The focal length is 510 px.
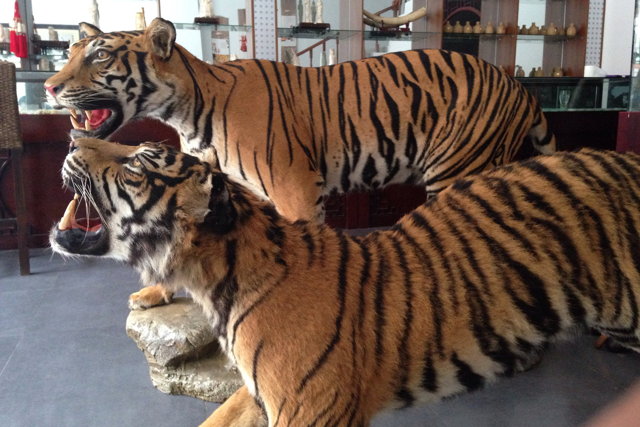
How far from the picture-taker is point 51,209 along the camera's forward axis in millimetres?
4543

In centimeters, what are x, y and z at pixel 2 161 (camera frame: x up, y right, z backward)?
(46, -277, -442)

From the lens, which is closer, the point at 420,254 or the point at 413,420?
the point at 420,254

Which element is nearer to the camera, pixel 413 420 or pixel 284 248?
pixel 284 248

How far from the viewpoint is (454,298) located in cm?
146

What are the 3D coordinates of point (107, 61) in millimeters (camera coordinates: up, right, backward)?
(755, -1057, -2518)

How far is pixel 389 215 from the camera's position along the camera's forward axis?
517 cm

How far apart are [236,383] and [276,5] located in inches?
153

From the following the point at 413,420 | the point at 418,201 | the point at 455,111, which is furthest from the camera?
the point at 418,201

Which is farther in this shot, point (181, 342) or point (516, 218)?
point (181, 342)

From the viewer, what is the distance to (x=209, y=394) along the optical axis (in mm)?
2205

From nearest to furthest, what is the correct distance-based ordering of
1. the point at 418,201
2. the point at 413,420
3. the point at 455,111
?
1. the point at 413,420
2. the point at 455,111
3. the point at 418,201

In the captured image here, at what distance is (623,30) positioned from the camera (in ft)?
25.4

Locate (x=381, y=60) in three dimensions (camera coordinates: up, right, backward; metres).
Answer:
(0.95, 0.38, -3.14)

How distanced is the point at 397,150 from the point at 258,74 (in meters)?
0.92

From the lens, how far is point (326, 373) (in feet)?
4.33

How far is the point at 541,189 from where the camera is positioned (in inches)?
61.1

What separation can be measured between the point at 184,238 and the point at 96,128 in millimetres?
1540

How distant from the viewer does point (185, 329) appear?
90.2 inches

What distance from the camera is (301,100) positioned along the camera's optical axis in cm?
294

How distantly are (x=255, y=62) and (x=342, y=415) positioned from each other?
7.17 ft

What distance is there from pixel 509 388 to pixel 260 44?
12.4 feet

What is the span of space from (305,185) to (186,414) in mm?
1274
